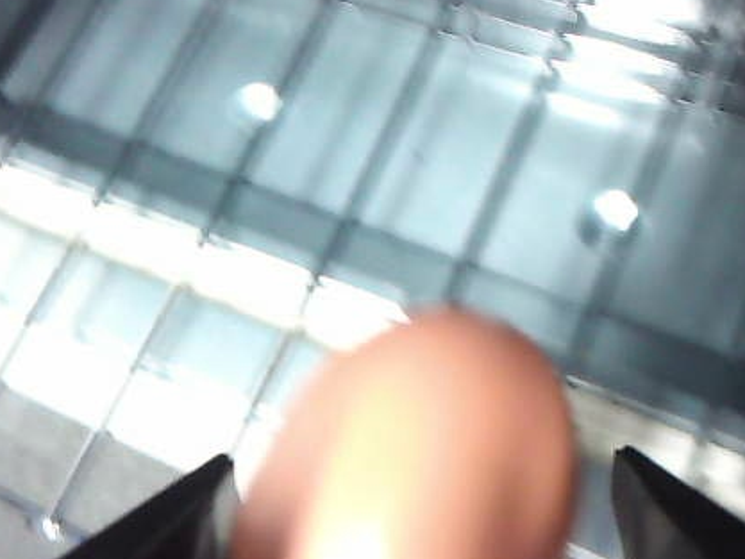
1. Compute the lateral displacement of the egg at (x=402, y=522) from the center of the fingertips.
Left by 0.003 m
